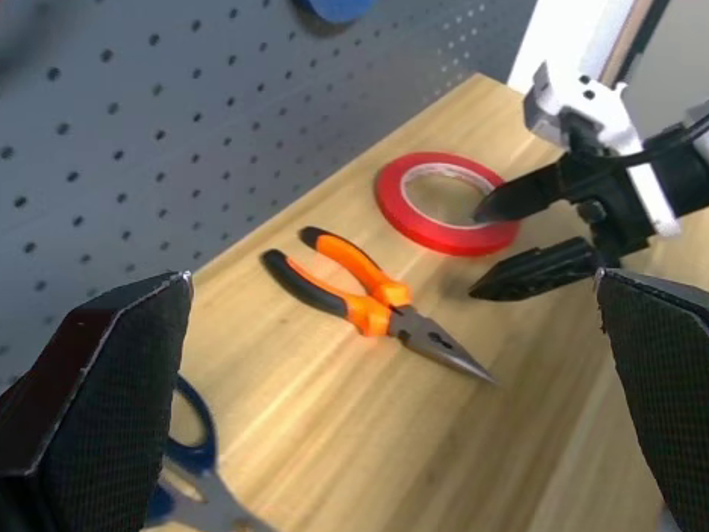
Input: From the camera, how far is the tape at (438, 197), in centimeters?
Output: Roughly 45.8 cm from the viewpoint.
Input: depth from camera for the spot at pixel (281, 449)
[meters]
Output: Close to 0.298 m.
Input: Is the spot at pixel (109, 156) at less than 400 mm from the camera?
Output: yes
